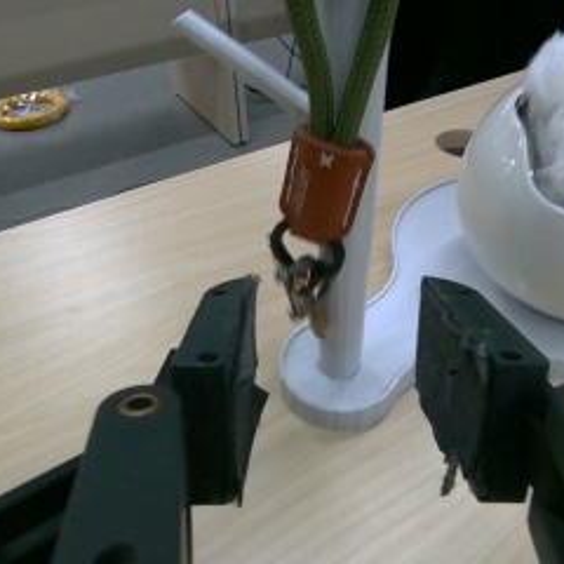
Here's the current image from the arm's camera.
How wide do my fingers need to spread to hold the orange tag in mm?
23 mm
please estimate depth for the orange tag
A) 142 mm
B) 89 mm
A) 142 mm
